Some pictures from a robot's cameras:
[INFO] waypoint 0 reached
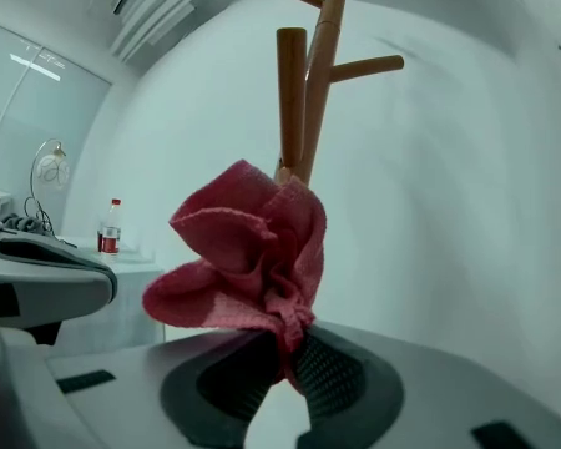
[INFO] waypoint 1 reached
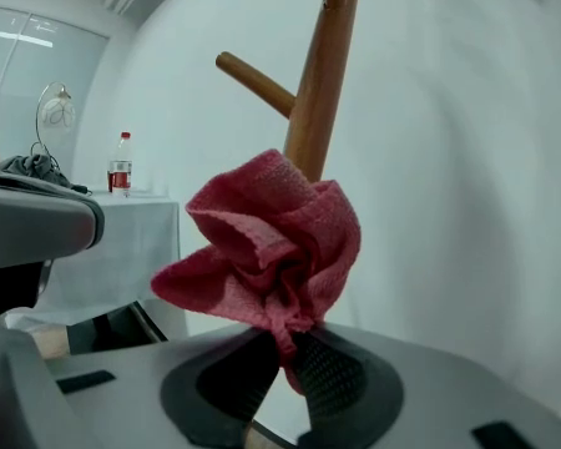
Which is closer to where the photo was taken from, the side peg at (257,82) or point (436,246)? The side peg at (257,82).
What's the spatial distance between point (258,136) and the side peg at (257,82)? 0.283m.
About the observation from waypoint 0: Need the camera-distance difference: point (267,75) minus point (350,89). 0.131m.
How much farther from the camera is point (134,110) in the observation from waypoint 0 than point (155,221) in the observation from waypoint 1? 0.627m.
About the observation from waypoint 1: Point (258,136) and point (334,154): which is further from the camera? Point (258,136).
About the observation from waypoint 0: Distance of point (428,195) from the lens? 0.271m.
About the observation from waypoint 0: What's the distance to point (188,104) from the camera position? 0.693m.
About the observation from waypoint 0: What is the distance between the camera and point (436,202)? 0.263m.
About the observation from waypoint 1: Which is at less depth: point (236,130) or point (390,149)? Point (390,149).
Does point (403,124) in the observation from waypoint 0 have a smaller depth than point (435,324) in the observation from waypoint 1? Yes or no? No.
